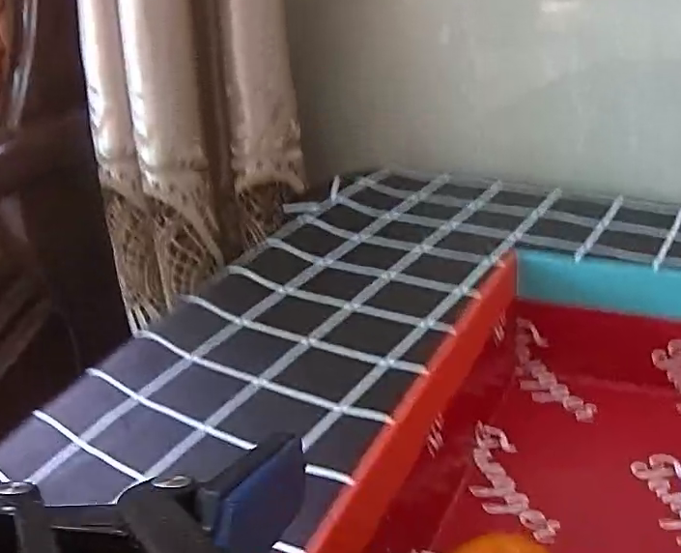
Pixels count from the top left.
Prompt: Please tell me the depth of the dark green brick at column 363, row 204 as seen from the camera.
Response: I can't tell, because I don't see any dark green brick.

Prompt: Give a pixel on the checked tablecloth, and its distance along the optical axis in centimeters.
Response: column 345, row 319, 37 cm

